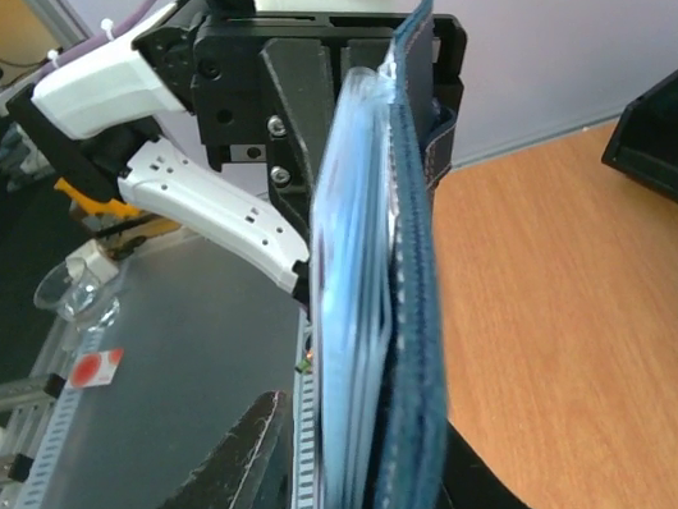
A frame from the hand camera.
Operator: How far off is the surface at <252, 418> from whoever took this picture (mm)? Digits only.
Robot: 79
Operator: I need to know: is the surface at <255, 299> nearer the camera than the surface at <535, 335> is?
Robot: no
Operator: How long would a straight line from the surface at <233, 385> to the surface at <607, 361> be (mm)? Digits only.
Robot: 406
